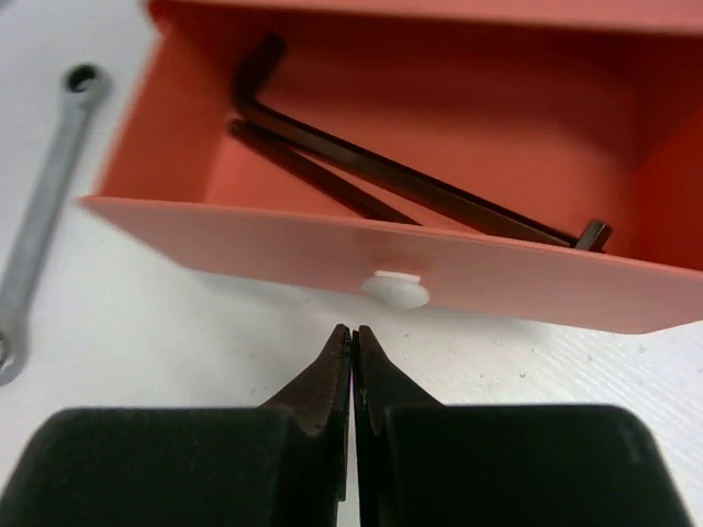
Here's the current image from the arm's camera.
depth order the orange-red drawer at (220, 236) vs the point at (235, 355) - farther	The point at (235, 355).
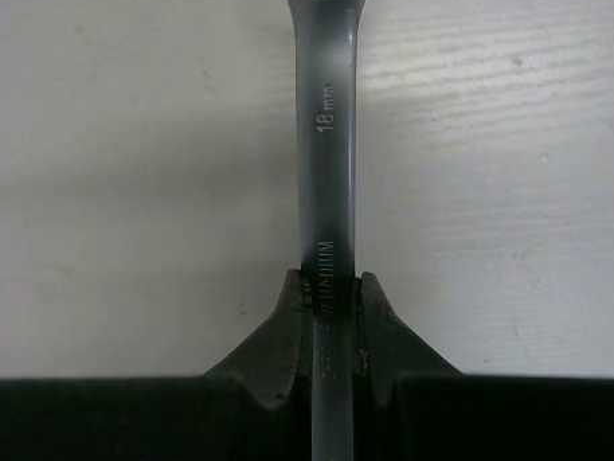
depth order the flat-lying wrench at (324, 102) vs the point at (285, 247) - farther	The point at (285, 247).
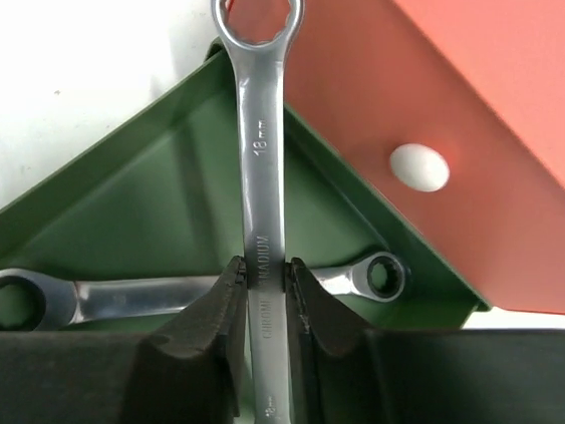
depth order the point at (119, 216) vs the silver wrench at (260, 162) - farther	The point at (119, 216).
